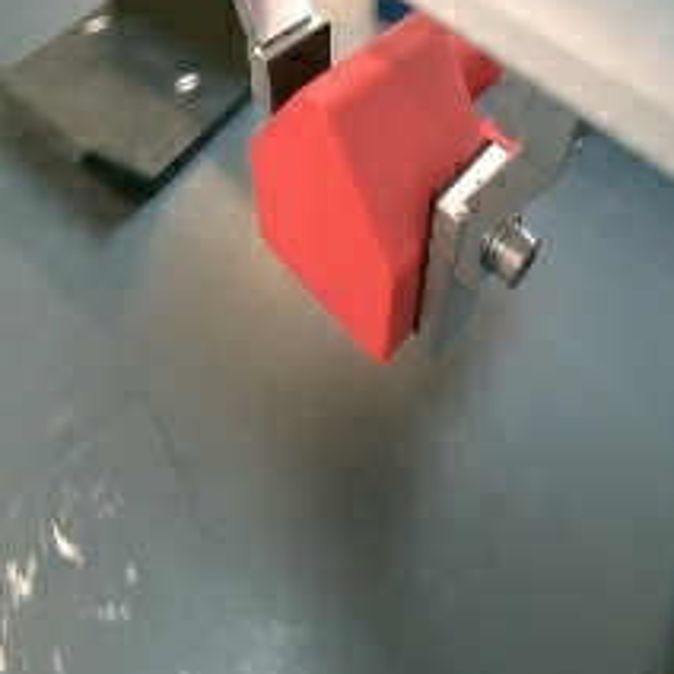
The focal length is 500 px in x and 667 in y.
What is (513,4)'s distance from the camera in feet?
0.22

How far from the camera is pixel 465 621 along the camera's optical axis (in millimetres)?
154

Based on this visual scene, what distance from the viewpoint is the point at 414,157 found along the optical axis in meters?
0.12

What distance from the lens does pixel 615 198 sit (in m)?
0.24

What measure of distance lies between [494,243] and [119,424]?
145 millimetres

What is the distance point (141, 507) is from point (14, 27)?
269mm

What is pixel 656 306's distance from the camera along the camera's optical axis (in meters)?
0.21

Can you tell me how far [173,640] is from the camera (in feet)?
0.50

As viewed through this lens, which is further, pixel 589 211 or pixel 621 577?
pixel 589 211

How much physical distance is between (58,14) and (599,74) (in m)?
0.35

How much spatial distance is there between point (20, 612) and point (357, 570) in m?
0.11

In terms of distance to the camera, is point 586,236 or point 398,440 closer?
point 398,440

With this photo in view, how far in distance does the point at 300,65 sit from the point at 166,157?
12.4 cm

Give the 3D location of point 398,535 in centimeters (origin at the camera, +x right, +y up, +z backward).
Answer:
(2.1, -5.0, -16.7)

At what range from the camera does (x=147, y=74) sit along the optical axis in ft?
0.90

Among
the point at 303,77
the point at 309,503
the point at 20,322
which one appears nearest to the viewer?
the point at 303,77

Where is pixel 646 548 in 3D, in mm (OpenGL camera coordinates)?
(104, -53, -163)

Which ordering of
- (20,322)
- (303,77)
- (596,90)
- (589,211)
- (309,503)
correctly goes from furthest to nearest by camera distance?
(589,211) > (20,322) > (309,503) > (303,77) > (596,90)

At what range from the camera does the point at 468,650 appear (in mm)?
151

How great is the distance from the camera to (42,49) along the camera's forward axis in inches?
11.27

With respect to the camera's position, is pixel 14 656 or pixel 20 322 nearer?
pixel 14 656

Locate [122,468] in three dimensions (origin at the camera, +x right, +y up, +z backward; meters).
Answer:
(-0.077, -0.036, -0.179)
